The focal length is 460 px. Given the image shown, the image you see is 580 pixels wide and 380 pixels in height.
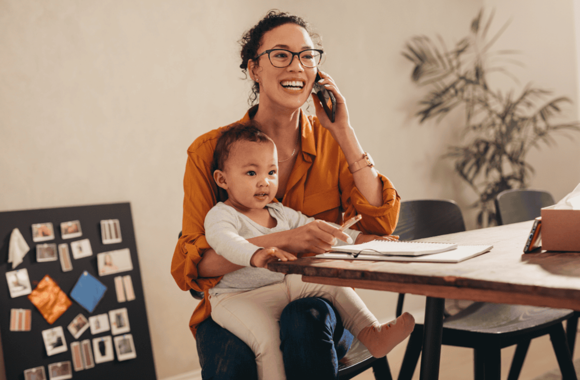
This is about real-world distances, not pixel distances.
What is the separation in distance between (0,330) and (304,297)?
59.1 inches

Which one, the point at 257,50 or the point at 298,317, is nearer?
the point at 298,317

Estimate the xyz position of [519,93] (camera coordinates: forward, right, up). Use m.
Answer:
(3.70, 1.83, 0.78)

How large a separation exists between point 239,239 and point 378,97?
8.04 ft

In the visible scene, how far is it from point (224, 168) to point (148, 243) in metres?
1.26

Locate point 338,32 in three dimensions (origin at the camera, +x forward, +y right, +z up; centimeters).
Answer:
(313, 33, 107)

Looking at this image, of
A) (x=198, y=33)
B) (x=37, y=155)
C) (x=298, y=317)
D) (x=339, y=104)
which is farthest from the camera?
(x=198, y=33)

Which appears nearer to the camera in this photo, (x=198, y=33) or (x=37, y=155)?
(x=37, y=155)

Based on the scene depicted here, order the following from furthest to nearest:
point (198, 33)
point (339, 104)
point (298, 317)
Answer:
point (198, 33), point (339, 104), point (298, 317)

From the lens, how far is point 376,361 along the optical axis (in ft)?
4.51

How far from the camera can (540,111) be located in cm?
336

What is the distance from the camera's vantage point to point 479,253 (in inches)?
36.5

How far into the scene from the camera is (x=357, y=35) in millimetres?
3197

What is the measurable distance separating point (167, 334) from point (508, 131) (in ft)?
9.02

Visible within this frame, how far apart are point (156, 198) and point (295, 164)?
118 centimetres

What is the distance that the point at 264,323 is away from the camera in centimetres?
113

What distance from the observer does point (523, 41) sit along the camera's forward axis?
3664mm

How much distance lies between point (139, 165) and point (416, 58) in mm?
2163

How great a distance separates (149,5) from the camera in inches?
95.5

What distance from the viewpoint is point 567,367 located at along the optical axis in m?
1.65

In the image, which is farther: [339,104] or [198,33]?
[198,33]

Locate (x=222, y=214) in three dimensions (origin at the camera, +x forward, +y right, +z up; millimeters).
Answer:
(1230, -179, -65)

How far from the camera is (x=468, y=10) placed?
376cm
